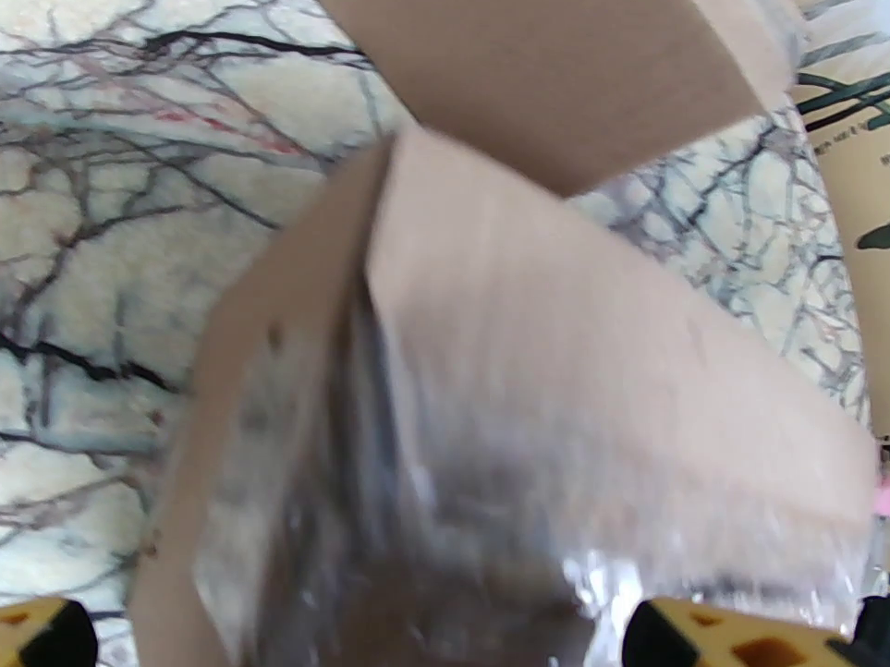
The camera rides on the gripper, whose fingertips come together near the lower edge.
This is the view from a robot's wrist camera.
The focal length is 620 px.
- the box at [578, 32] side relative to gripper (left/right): right
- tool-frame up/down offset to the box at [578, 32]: 9.3 centimeters up
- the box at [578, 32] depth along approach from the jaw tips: 16.2 centimeters
